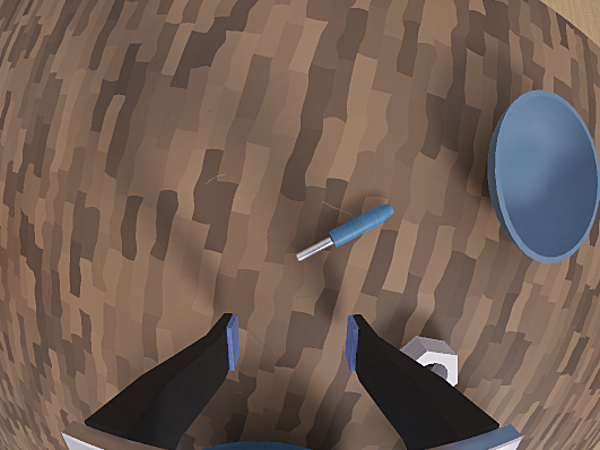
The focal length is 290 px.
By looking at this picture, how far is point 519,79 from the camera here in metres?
0.122

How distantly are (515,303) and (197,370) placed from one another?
6.58 inches

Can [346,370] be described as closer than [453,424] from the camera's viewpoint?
No

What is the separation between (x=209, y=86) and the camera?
0.419 ft

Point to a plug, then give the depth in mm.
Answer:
(349, 230), 126 mm

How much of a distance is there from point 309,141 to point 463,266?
9.9 centimetres

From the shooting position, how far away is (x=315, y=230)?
134mm

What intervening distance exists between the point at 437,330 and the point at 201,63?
0.604 feet

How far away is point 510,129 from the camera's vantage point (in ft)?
0.387

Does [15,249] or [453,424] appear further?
[15,249]

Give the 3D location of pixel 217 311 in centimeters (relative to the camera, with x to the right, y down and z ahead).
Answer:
(-4.1, 4.3, 13.9)

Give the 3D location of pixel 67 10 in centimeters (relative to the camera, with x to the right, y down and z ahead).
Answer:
(-16.7, -15.3, 12.2)

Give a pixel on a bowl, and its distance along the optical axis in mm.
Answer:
[544, 176], 123 mm

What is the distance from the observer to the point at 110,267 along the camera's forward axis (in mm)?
139

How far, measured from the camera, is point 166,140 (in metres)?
0.131

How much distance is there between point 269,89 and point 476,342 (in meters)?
0.174

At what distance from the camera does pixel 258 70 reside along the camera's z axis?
0.415 ft

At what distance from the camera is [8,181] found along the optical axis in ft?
0.446

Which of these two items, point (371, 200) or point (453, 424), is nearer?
point (453, 424)
